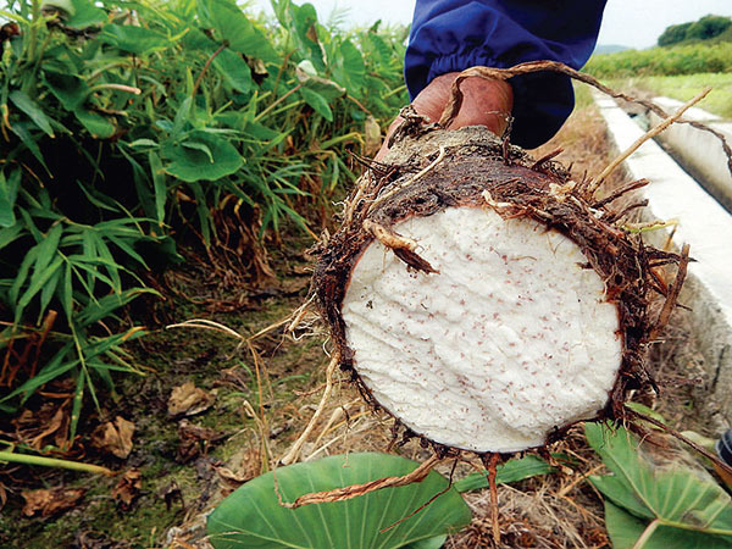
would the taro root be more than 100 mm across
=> yes
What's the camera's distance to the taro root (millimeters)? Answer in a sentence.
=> From where the picture was taken, the taro root is about 273 mm away.
